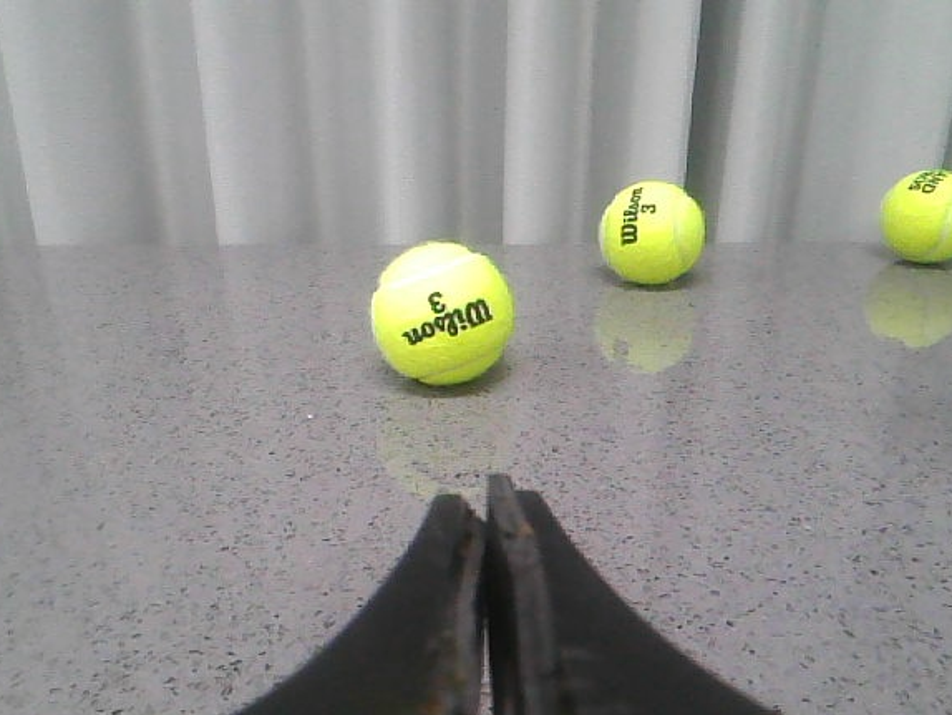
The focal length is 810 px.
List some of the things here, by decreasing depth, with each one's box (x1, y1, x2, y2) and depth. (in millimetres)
1. yellow tennis ball: [599, 181, 705, 285]; 510 mm
2. yellow tennis ball: [372, 242, 514, 385]; 359 mm

